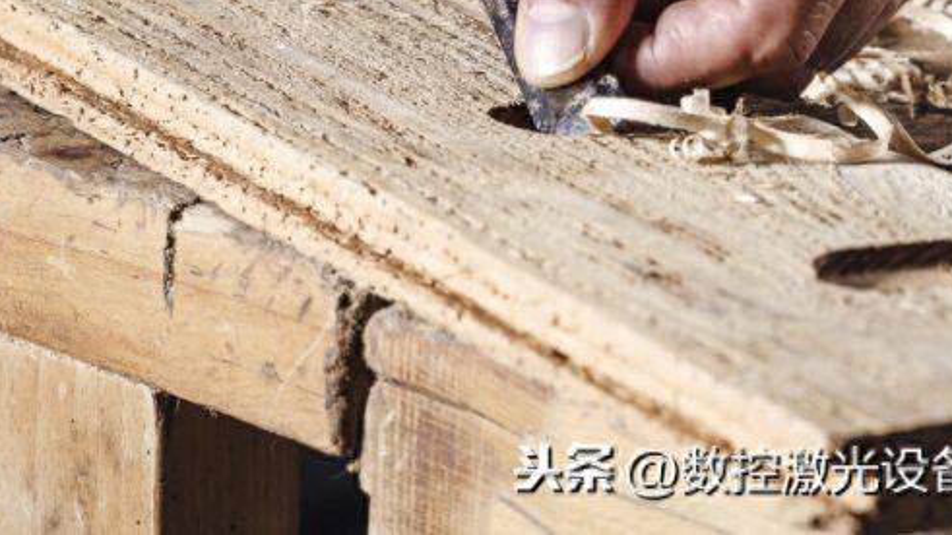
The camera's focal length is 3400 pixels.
How far away does the curled wood shaving at pixel (x=757, y=132) sit from the point where this was shot? Answer in centimetres. Answer: Roughly 65 cm.
